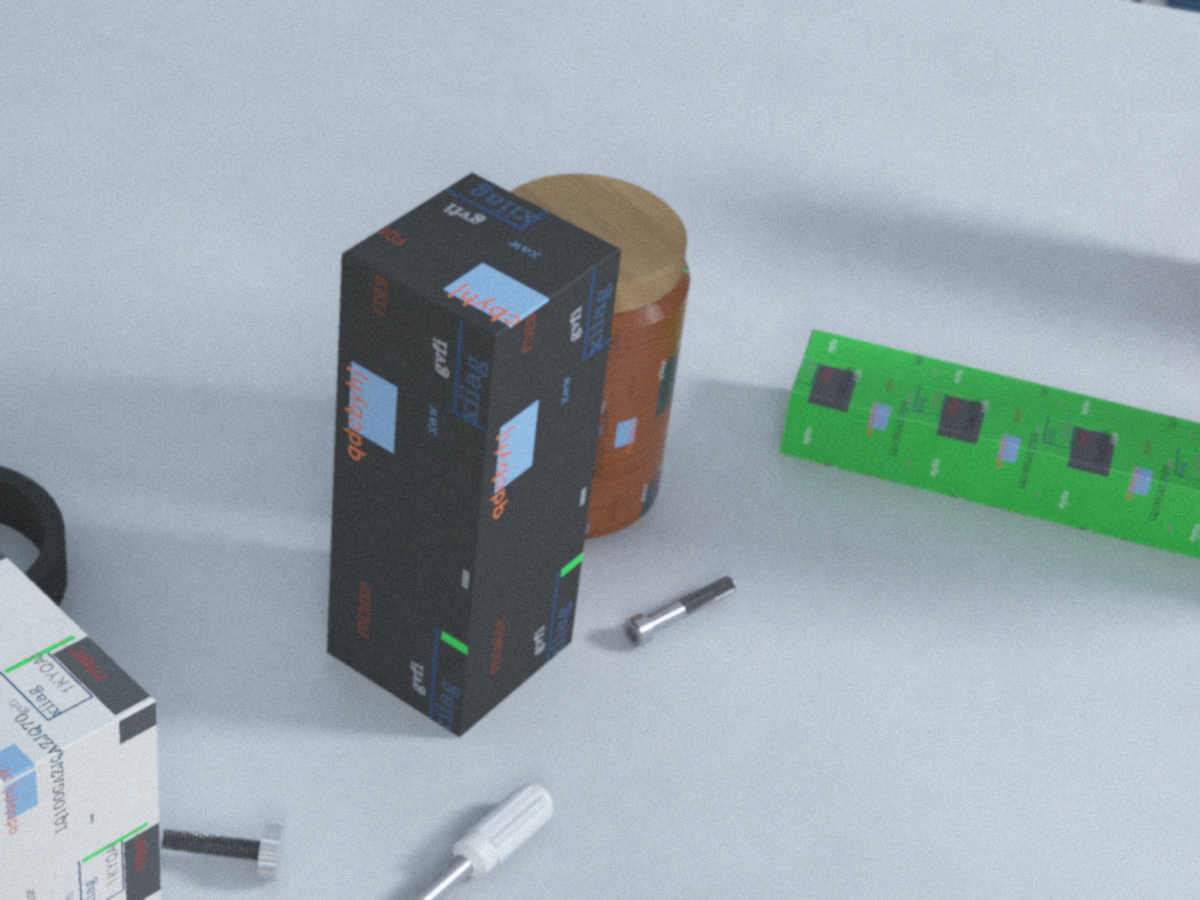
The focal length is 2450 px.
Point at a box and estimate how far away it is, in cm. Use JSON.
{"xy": [465, 446], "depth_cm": 83.6}
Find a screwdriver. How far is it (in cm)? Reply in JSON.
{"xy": [491, 839], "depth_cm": 86.6}
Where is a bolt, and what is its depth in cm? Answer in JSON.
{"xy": [233, 847], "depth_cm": 85.6}
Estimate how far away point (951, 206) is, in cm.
123.2
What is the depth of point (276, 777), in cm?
89.8
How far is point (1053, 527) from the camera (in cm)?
104.9
